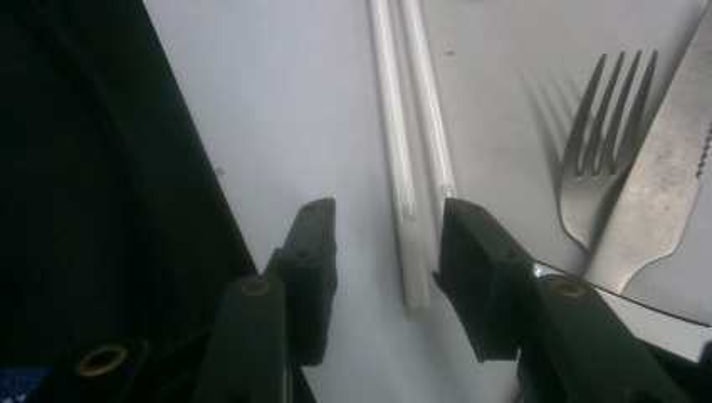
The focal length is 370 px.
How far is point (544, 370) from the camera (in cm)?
6.0
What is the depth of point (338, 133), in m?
0.136
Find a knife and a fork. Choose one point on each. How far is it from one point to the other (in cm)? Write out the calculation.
Knife: at (645, 224), depth ~ 11.9 cm
Fork: at (596, 163), depth ~ 12.9 cm
Gap across the image ~ 2.3 cm
Depth gap = 12.9 - 11.9 = 1.0 cm
Total distance = sqrt(gap across the image**2 + depth gap**2) = sqrt(2.3**2 + 1.0**2) = 2.5 cm
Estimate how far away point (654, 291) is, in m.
0.126
